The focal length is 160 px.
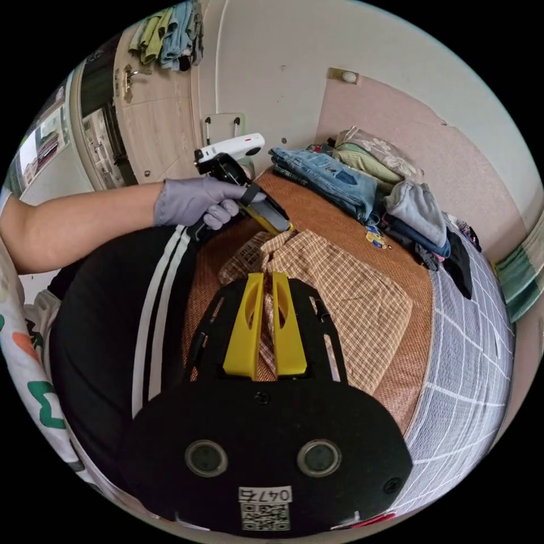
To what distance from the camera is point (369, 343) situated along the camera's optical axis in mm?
239

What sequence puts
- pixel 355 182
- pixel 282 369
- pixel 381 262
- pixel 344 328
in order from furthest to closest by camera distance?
pixel 355 182, pixel 381 262, pixel 344 328, pixel 282 369

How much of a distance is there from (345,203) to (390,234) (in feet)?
0.55

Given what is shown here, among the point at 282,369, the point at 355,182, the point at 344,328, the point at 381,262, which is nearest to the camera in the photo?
the point at 282,369

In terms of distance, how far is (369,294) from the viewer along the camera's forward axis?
0.928ft

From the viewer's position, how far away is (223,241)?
35.5 cm

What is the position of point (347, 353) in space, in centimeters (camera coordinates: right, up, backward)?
(12.1, -12.9, -22.9)

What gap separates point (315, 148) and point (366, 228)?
70.5cm

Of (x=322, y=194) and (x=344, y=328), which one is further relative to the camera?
(x=322, y=194)

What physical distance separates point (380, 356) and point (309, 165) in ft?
1.75

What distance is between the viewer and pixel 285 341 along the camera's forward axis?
0.07 metres

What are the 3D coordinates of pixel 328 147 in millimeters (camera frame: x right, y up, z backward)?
(327, 772, -741)

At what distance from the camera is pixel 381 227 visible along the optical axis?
409mm

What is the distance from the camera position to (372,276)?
0.980 ft

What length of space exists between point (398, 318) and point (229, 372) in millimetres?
336

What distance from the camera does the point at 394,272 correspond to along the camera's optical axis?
0.33 m

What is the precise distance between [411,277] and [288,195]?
420 millimetres

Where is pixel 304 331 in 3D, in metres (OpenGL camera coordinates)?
(0.015, -0.027, -0.075)

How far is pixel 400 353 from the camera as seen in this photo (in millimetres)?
236

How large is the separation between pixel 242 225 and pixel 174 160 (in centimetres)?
105.8

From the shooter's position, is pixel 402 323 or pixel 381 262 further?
pixel 381 262

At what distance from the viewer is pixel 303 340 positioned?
71mm
